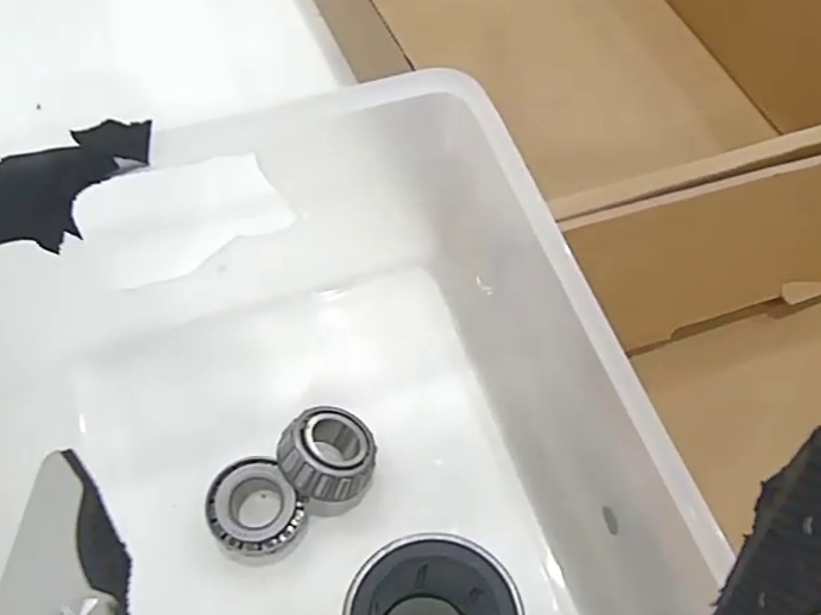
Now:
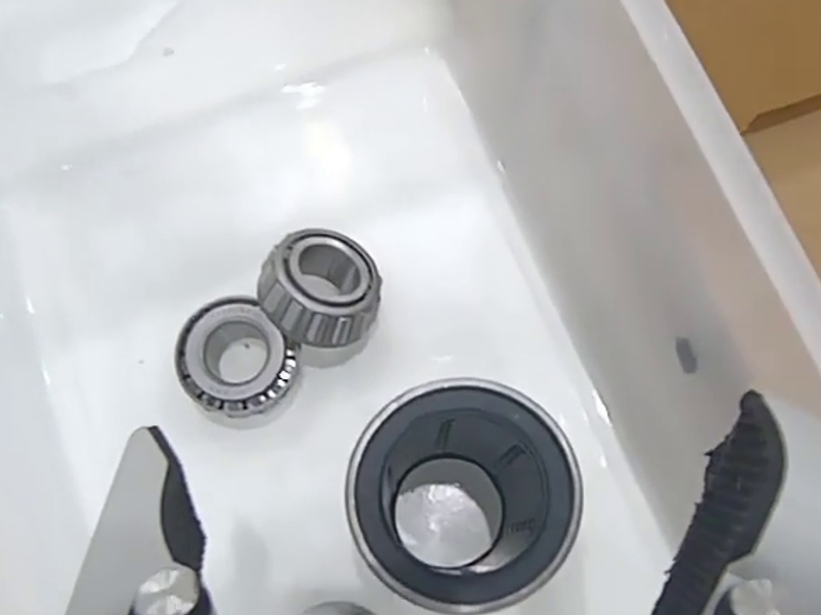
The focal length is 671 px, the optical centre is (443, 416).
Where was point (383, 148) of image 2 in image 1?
[383, 342]
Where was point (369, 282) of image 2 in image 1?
[366, 450]
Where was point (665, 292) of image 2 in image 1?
[593, 470]
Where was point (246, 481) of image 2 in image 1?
[257, 610]
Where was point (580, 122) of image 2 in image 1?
[531, 340]
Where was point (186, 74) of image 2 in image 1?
[233, 283]
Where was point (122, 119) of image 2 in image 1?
[178, 312]
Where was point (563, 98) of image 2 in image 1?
[520, 321]
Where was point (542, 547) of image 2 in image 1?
out of view
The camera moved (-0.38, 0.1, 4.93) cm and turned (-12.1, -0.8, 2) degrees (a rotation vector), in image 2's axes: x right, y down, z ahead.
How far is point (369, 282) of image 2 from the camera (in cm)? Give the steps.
Match in image 1: (366, 450)
Lens distortion: small
With the camera's turn undone = (366, 450) rotated by (12.1, 0.8, -2) degrees = (373, 310)
Shift in y = 310 - 282 = 28 px
Pixels from centre = 310 - 416 = -106 px
Depth = (focal length × move down - pixels from centre × move ahead) / shift = (671 × 0.1 - (-106) × 4.93) / 28 = (67.1 - (-522.58)) / 28 = 589.68 / 28 = 21.1 cm
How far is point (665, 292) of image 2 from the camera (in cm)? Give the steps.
Match in image 1: (593, 470)
Lens distortion: small
With the camera's turn undone = (593, 470) rotated by (12.1, 0.8, -2) degrees = (603, 322)
Shift in x = 603 - 665 = -62 px
Pixels from centre = 603 - 443 = 160 px
Depth = (focal length × move right - pixels from centre × move ahead) / shift = (671 × (-0.38) - 160 × 4.93) / (-62) = (-254.98 - 788.8) / (-62) = -1043.78 / (-62) = 16.8 cm
